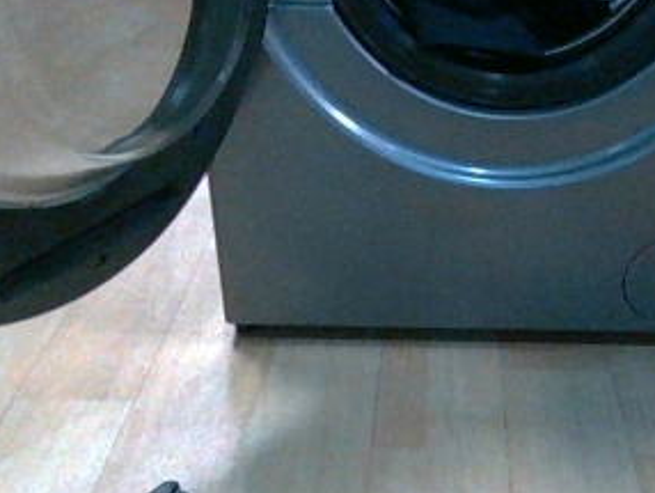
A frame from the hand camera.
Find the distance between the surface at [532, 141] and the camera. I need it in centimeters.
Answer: 94.3
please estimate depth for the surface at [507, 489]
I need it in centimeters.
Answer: 85.1
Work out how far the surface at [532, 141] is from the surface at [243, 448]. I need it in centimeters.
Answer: 42.8
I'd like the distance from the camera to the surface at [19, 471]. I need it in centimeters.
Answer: 90.1
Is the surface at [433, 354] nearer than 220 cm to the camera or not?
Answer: yep
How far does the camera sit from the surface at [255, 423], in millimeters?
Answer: 947
